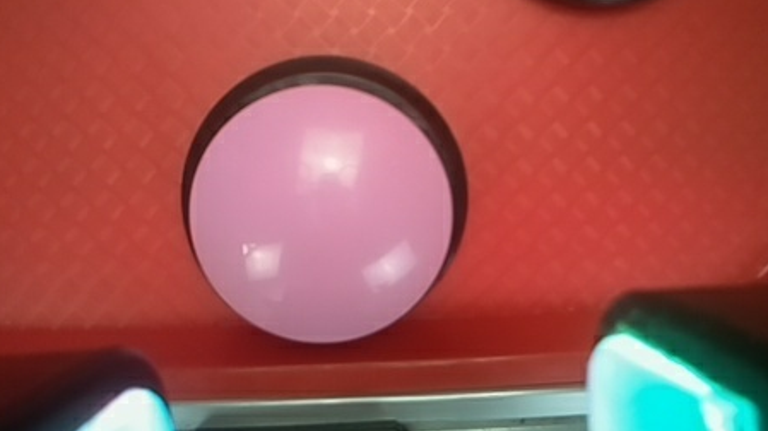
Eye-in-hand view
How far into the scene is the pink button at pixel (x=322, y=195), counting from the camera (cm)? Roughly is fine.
15 cm
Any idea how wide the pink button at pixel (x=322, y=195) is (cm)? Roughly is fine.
7 cm
